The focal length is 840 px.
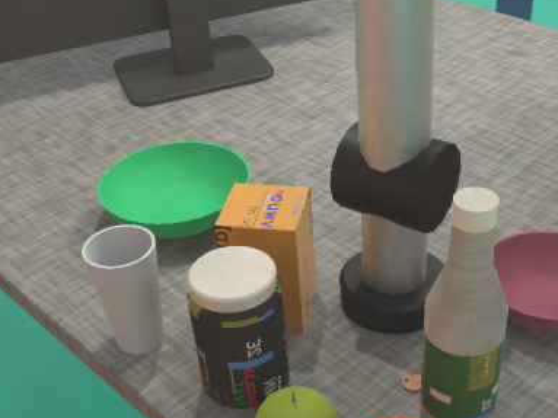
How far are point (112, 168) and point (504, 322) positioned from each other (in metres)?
0.54

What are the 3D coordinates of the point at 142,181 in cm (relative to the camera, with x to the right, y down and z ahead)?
(-16.4, -3.3, 101.5)

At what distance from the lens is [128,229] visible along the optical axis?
2.547 feet

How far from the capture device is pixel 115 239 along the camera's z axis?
780mm

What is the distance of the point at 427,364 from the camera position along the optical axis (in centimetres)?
63.0

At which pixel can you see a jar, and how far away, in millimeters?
[238,325], 663 millimeters

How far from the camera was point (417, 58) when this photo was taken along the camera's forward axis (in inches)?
25.71

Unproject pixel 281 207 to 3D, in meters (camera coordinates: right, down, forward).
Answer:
(0.003, -0.001, 0.762)

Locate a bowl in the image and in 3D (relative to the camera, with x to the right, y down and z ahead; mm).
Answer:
(172, 187), at (-128, -26, 1022)

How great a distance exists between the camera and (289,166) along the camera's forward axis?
105.8 centimetres

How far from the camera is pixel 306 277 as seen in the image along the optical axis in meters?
0.80

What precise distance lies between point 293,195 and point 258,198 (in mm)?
32

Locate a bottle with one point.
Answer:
(465,329)

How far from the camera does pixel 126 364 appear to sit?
2.568 feet

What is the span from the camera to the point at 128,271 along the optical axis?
729mm

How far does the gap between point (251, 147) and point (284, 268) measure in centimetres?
37.3
